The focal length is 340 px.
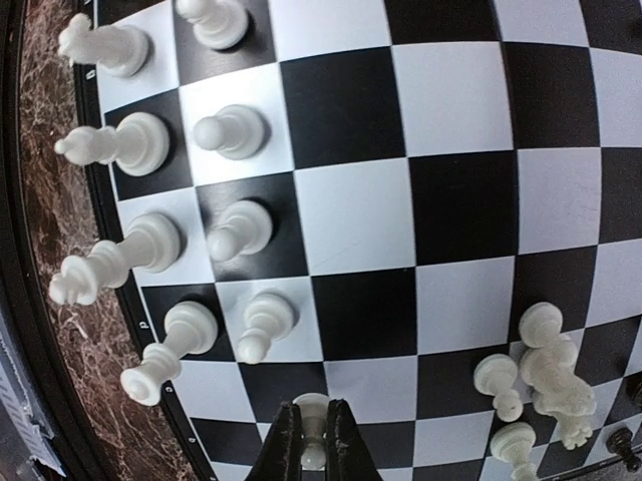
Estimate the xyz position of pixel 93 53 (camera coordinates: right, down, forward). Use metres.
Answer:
(-0.059, -0.050, 0.070)

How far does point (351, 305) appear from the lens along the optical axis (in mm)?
104

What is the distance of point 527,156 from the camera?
0.083 metres

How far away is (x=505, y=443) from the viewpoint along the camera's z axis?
0.343ft

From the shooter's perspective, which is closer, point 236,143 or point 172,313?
point 236,143

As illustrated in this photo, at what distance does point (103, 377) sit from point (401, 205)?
176 millimetres

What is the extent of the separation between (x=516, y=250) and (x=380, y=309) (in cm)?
4.6

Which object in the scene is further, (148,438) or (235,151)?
(148,438)

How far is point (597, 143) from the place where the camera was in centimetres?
7.8

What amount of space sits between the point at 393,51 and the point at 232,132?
0.159 feet

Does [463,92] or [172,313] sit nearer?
[463,92]

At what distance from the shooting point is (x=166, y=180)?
101 millimetres

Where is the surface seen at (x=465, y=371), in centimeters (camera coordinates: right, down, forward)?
(5.3, 4.5, 10.5)

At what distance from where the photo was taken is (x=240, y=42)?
0.086m

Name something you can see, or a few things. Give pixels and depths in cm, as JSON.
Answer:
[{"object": "ninth white pawn", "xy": [313, 452], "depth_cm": 8.0}]

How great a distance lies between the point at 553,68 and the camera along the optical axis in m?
0.074

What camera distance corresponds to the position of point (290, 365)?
0.113 metres

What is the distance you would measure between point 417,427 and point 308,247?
0.272 ft
